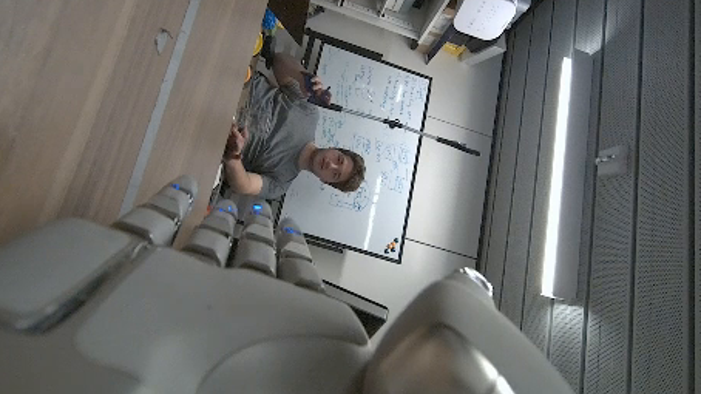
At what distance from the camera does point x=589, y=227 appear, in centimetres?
Roughly 176.9 cm.

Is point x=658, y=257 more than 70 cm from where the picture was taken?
Yes.

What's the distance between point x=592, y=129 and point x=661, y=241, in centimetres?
Roughly 66.9 cm.

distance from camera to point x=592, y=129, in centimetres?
Roughly 190.0 cm.

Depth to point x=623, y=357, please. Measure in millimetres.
Roughly 1484 mm.

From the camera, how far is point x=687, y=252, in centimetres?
Roughly 136.2 cm.

